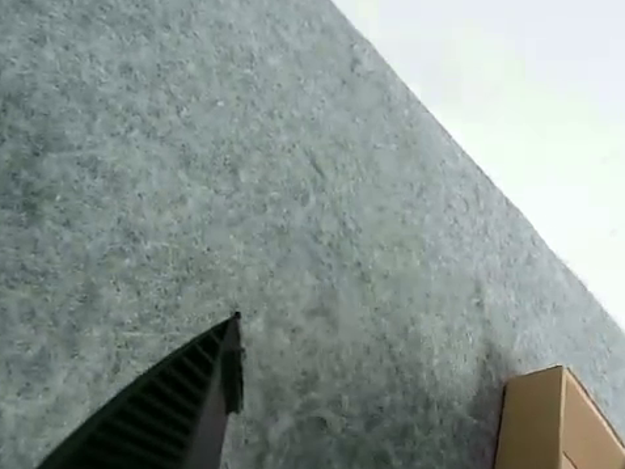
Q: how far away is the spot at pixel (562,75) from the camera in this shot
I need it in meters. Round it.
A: Approximately 0.45 m.
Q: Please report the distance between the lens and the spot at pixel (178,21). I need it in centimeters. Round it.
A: Approximately 28 cm.
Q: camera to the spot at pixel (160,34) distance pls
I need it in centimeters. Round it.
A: Approximately 27 cm.
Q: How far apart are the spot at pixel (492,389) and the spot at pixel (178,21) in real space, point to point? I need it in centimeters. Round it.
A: Approximately 29 cm.
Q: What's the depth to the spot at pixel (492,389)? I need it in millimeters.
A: Approximately 382 mm.
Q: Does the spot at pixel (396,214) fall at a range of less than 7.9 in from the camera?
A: No.
